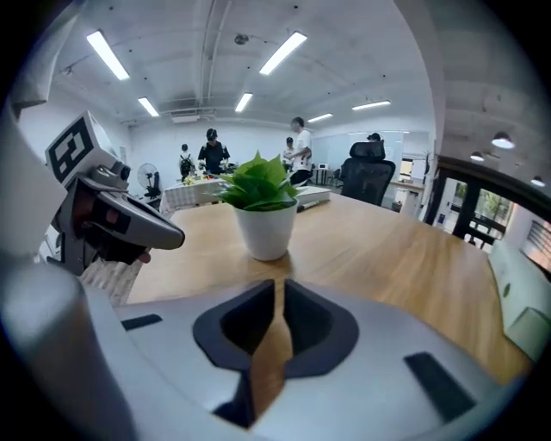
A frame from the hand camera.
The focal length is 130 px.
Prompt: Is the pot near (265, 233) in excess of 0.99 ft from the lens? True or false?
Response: False.

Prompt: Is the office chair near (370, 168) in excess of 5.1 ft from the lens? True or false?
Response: False.

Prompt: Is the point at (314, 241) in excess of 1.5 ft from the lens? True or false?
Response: False.

